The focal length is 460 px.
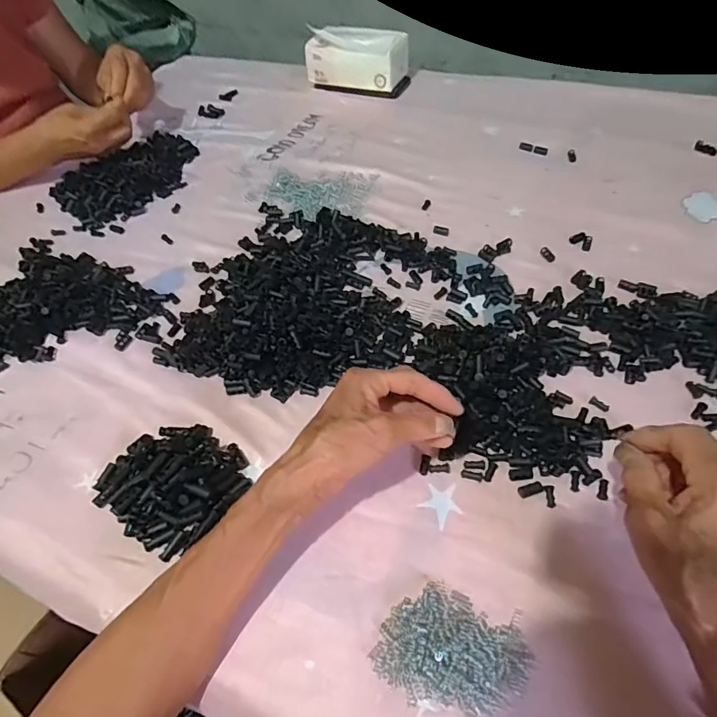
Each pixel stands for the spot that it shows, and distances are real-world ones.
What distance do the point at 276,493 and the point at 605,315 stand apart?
1.224 feet

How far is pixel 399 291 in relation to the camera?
51.0cm

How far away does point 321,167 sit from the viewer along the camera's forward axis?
67.9cm

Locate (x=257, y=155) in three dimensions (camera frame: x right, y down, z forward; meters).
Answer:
(-0.158, -0.317, 0.716)

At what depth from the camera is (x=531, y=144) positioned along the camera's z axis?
0.677 m

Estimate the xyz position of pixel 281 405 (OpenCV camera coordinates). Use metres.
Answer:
(-0.072, 0.044, 0.432)

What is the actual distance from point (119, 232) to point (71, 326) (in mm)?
179

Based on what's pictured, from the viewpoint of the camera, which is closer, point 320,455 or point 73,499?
point 320,455

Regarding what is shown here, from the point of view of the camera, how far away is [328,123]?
2.516ft

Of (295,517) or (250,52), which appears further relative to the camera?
(250,52)

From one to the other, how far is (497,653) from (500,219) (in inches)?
18.57

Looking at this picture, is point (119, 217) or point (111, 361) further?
point (119, 217)

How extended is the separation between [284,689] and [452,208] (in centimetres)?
53.9

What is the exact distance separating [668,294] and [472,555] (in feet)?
1.144

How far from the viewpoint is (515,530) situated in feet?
1.158

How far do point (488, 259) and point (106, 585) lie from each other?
483 millimetres

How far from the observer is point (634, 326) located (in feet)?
1.480

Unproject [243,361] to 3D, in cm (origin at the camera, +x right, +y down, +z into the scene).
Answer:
(-11.1, 0.3, 44.2)

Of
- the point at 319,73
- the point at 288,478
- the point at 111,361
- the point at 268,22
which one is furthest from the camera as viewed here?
the point at 268,22

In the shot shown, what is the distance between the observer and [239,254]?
55.5cm

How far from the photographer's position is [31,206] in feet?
2.210

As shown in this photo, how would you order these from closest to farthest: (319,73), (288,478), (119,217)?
(288,478), (119,217), (319,73)

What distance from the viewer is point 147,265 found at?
1.845 ft
